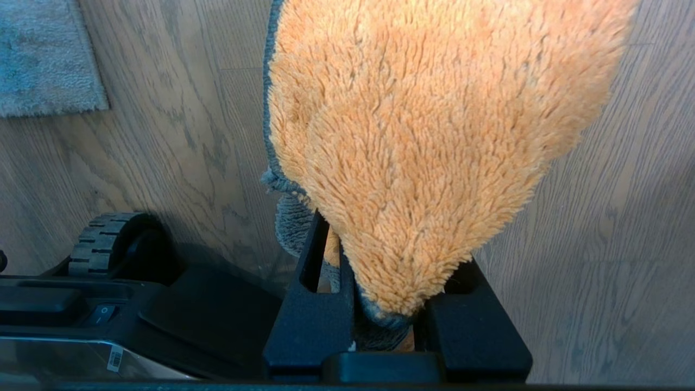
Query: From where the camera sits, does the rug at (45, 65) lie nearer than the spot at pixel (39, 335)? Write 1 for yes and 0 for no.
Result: 0
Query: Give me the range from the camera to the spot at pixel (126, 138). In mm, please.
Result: The spot at pixel (126, 138) sits about 474 mm away.
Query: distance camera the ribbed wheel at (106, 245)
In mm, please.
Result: Around 426 mm.
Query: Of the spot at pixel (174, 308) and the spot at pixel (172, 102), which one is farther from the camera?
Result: the spot at pixel (172, 102)
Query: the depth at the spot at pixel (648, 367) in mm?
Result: I'd say 617 mm.
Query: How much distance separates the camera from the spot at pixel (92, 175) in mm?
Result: About 502 mm from the camera.
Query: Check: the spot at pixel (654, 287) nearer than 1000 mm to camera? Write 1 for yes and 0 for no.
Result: 1
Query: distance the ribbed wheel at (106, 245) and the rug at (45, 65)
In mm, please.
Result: Just about 224 mm.
